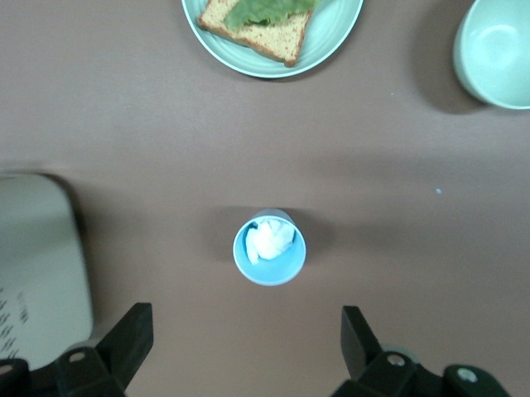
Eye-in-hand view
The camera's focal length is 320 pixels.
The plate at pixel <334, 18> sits 34 centimetres from the gripper's fingertips.
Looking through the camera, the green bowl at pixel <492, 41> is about 36 centimetres away.
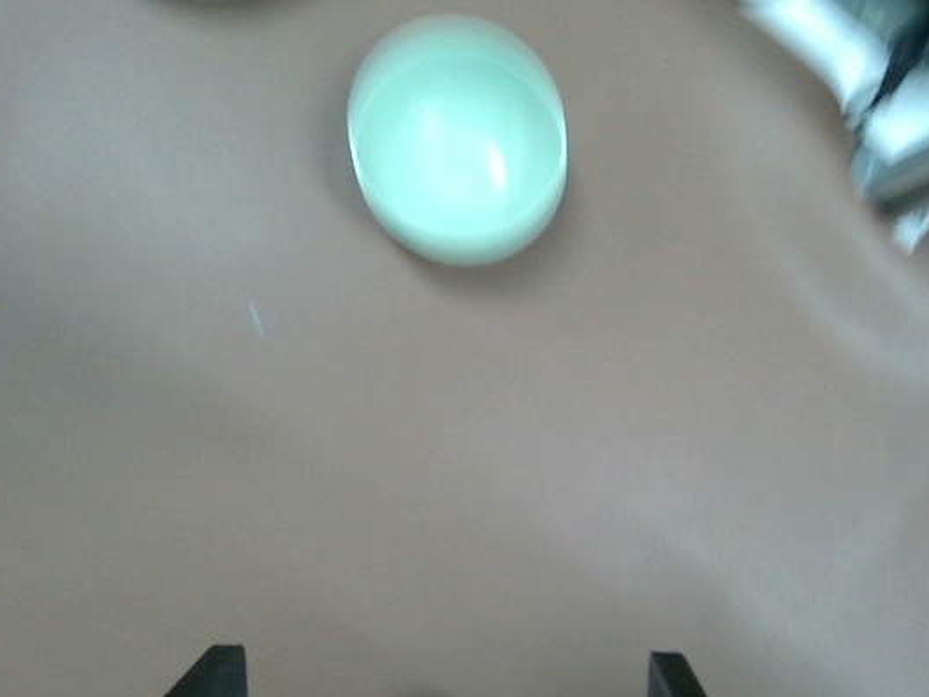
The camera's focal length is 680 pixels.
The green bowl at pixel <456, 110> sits 40 centimetres from the gripper's fingertips.
